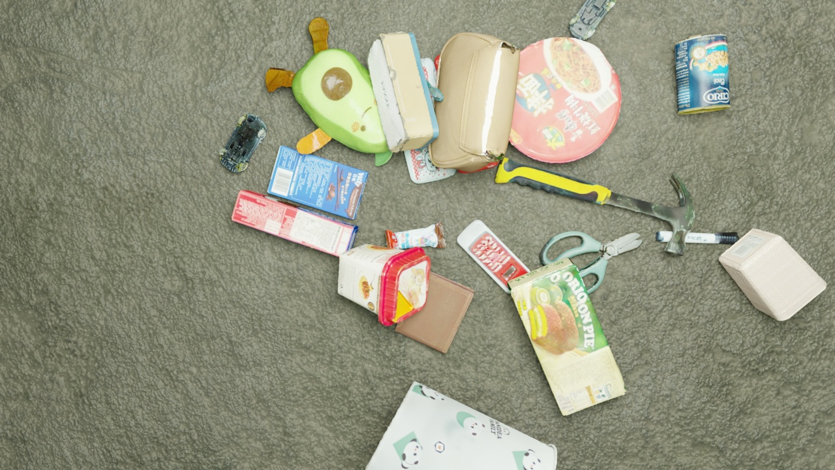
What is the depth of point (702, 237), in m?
0.98
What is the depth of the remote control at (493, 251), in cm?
101.6
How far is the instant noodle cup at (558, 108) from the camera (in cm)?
96.0
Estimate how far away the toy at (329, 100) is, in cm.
97.4
